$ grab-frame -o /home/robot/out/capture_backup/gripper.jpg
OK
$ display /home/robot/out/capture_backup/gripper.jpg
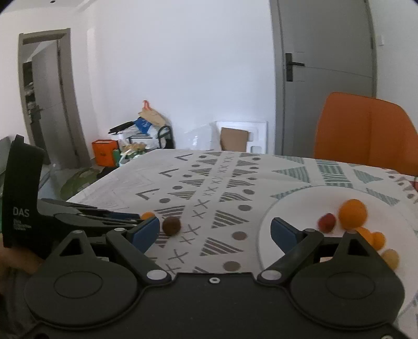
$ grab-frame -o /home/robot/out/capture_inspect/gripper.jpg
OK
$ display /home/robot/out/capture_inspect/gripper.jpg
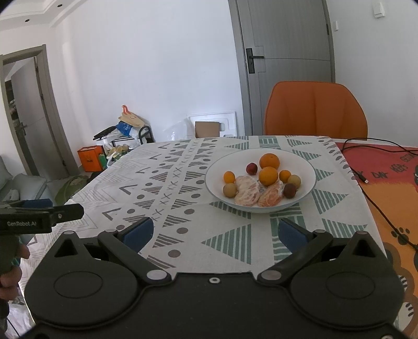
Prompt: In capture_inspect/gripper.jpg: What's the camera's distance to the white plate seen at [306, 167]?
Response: Along the camera's viewing axis, the white plate seen at [306, 167] is 35.4 cm out.

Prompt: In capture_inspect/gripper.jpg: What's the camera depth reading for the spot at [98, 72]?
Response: Looking through the camera, the spot at [98, 72] is about 180.3 cm away.

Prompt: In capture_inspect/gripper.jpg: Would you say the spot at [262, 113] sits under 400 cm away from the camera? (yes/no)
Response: yes

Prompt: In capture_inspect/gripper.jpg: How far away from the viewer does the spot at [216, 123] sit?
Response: The depth at the spot at [216, 123] is 182.6 cm.

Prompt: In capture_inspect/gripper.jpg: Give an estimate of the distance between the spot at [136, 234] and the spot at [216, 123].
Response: The spot at [136, 234] and the spot at [216, 123] sit about 179.7 cm from each other.

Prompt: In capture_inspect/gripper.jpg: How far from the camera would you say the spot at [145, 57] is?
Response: Measured from the camera, the spot at [145, 57] is 165.3 cm away.

